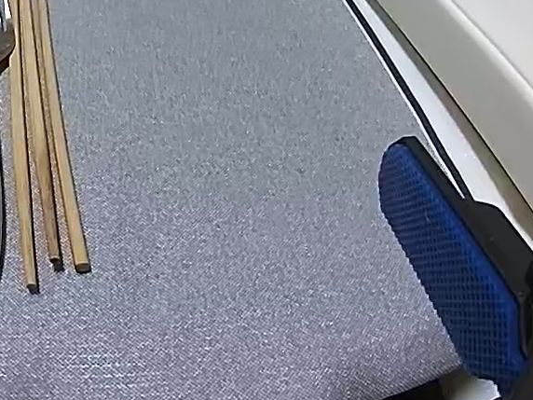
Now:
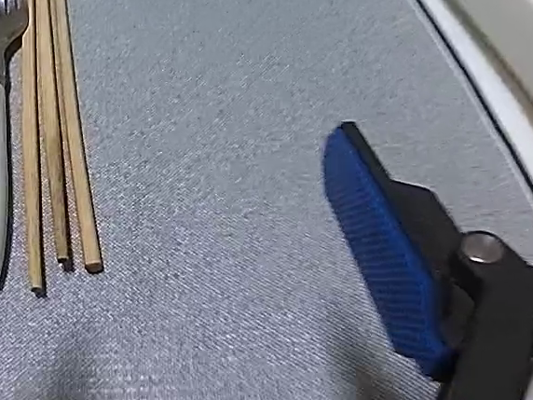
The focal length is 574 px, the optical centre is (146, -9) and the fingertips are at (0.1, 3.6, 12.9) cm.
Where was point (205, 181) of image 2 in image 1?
[180, 193]
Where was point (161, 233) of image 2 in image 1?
[142, 238]
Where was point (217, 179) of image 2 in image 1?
[191, 192]
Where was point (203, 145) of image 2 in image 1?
[178, 162]
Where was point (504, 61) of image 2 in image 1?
[450, 95]
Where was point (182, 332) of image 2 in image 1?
[163, 325]
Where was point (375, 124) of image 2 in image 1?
[336, 148]
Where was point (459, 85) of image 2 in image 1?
[411, 115]
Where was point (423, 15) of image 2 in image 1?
[378, 51]
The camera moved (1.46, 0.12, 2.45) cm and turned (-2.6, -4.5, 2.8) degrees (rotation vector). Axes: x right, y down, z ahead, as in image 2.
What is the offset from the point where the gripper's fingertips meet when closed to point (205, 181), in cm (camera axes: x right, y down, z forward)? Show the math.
In image 1: (180, 193)
Lens distortion: small
Without the rotation = (180, 193) rotated by (2.6, 4.5, -2.8) degrees = (234, 163)
Disparity in x = 234 − 205 = 29 px
Pixels from centre = 234 − 146 = 88 px
Depth = (focal length × move right − pixels from centre × move ahead) ÷ disparity = (574 × 1.46 − 88 × 2.45) ÷ 29 = (838.04 − 215.6) ÷ 29 = 622.44 ÷ 29 = 21.5 cm
Right of the camera ≈ 2.3 cm
Down from the camera ≈ 7.4 cm
Offset = (right, down, depth) − fingertips = (2.3, 7.4, 21.5) − (0.1, 3.6, 12.9) = (2.2, 3.8, 8.6) cm
Would the fingertips close on that exact spot? no
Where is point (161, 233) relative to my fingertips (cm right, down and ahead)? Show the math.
In image 1: (142, 238)
Lens distortion: significant, but it mostly cancels in the depth
Without the rotation = (142, 238) rotated by (2.6, 4.5, -2.8) degrees = (198, 207)
Disparity in x = 198 − 161 = 37 px
Pixels from centre = 198 − 146 = 52 px
Depth = (focal length × move right − pixels from centre × move ahead) ÷ disparity = (574 × 1.46 − 52 × 2.45) ÷ 37 = (838.04 − 127.4) ÷ 37 = 710.64 ÷ 37 = 19.2 cm
Right of the camera ≈ 0.5 cm
Down from the camera ≈ 8.6 cm
Offset = (right, down, depth) − fingertips = (0.5, 8.6, 19.2) − (0.1, 3.6, 12.9) = (0.4, 5.0, 6.3) cm
Would the fingertips close on that exact spot? no
